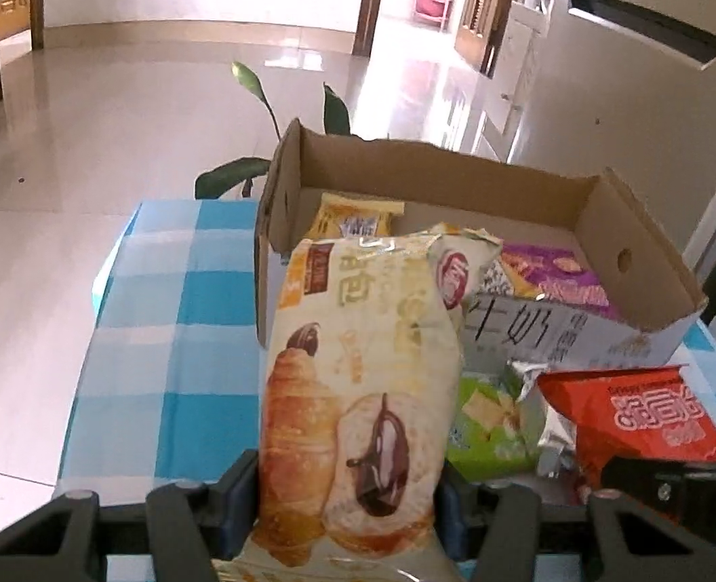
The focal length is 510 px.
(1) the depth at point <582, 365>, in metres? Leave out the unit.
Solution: 0.308
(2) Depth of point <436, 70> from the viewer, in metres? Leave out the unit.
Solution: 2.357
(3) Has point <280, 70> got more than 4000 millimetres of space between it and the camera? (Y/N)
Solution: N
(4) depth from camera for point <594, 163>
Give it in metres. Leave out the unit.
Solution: 0.705
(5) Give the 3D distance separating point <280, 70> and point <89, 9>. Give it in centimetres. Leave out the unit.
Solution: 121.5
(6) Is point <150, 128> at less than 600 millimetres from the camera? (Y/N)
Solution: N
